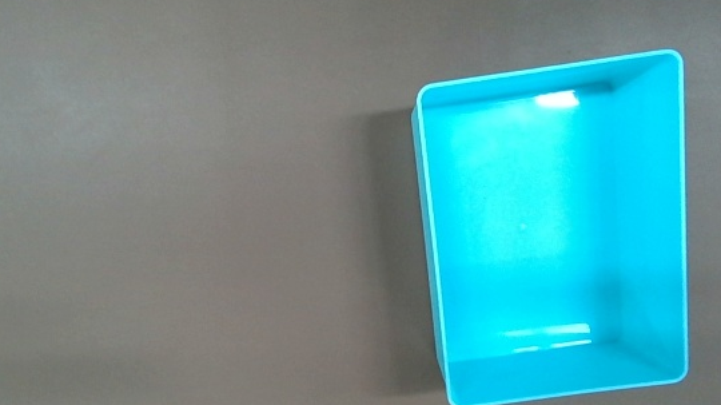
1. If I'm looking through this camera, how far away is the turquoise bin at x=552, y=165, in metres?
0.578 m
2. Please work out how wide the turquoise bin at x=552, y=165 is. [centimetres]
24.6 cm
